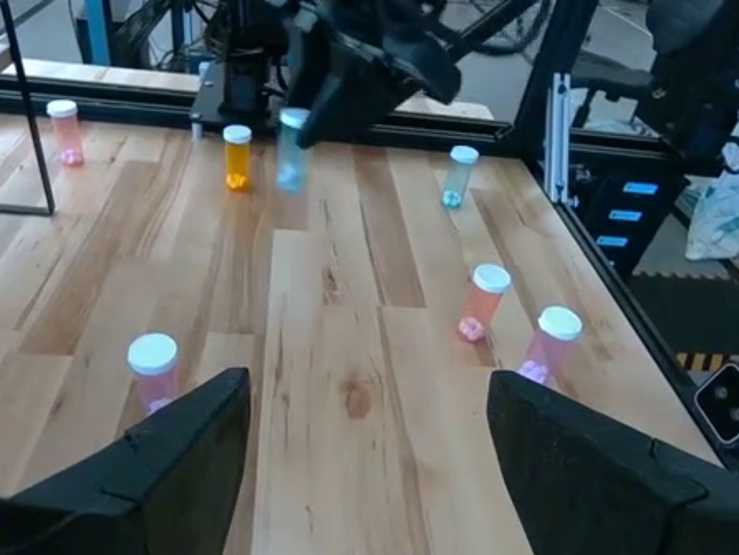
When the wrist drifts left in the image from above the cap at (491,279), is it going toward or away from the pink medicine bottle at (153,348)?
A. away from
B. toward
B.
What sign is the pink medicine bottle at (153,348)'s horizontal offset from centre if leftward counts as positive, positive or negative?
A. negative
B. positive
B.
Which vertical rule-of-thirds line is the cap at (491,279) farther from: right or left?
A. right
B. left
B.
